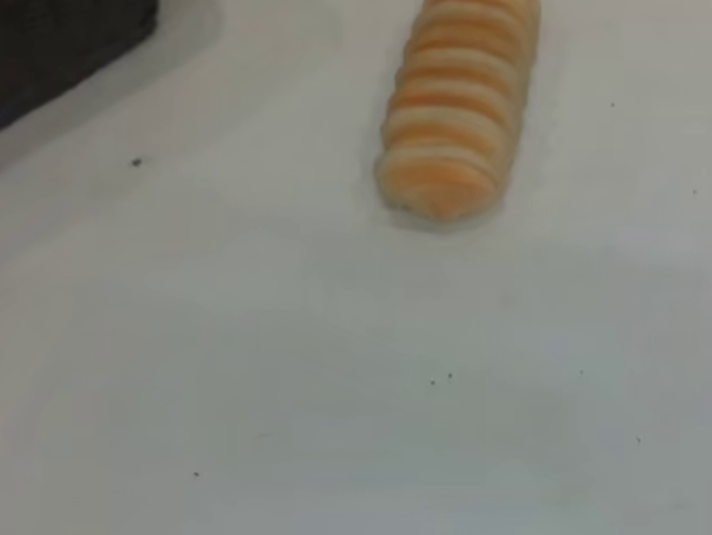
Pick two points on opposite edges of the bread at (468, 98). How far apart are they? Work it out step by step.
Actual size ≈ 6.1 cm
Opposite edges: (398, 84), (522, 110)
Size in the image = sqrt((522 - 398)^2 + (110 - 84)^2) = 127 px
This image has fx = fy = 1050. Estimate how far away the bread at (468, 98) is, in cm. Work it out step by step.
Depth = focal length * actual size / size in the image = 1050 * 6.1 / 127 = 50.4 cm
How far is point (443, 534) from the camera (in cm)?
44.2
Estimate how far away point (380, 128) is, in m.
0.537
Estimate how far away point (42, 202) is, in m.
0.520
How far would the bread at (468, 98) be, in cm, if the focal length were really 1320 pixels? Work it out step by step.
Depth = focal length * actual size / size in the image = 1320 * 6.1 / 127 = 63.4 cm
